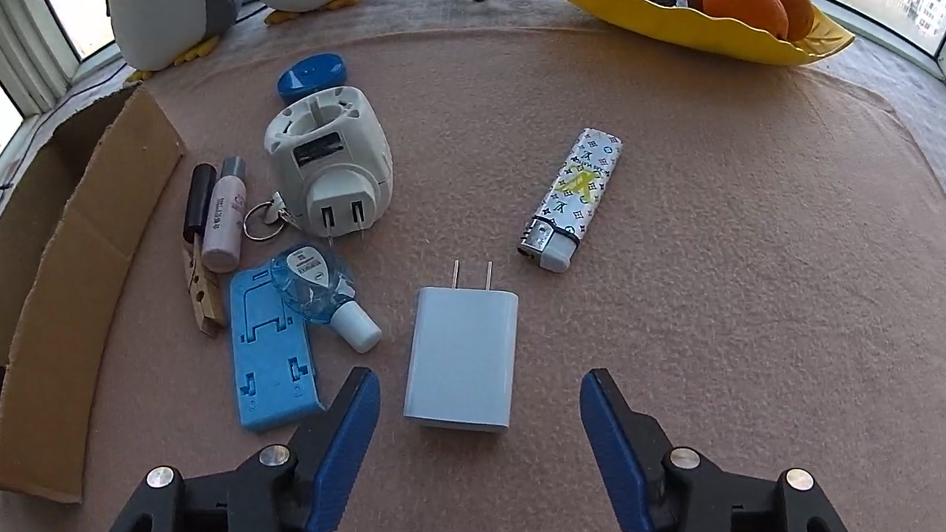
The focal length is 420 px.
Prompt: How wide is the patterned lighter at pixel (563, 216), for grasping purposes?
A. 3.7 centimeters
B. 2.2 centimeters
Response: B

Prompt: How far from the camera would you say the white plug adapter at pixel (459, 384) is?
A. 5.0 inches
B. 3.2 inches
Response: A

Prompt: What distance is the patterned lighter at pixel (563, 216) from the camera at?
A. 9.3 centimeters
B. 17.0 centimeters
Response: B

